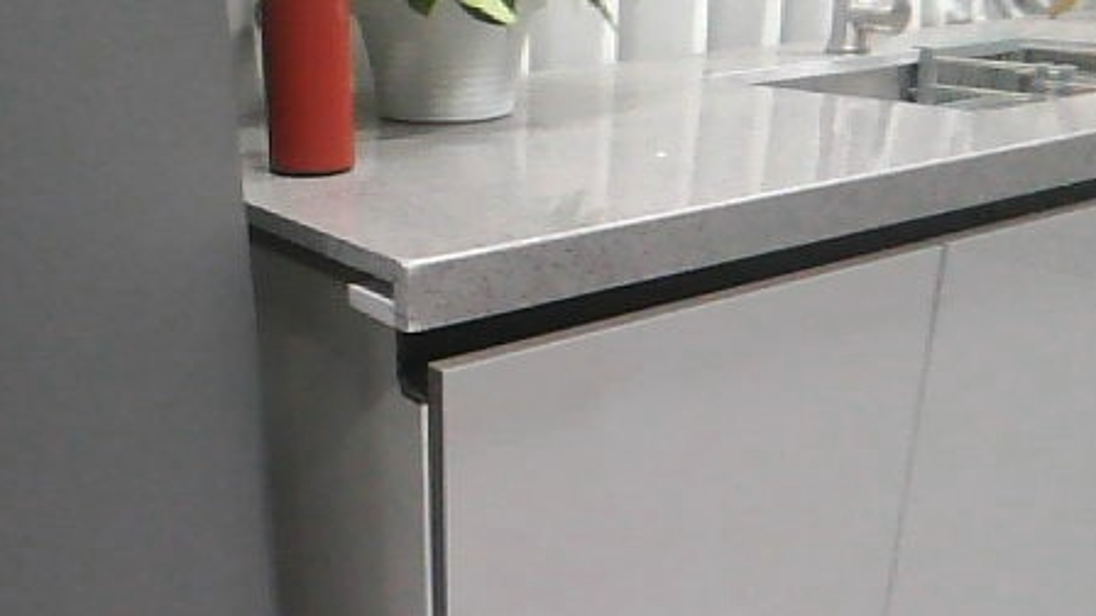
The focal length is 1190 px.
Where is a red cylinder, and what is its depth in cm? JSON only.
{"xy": [307, 45], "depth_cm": 91.0}
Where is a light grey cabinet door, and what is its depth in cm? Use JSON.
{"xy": [664, 605], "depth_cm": 92.3}
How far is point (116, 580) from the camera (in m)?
0.623
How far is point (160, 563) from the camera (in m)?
0.637
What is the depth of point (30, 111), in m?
0.515
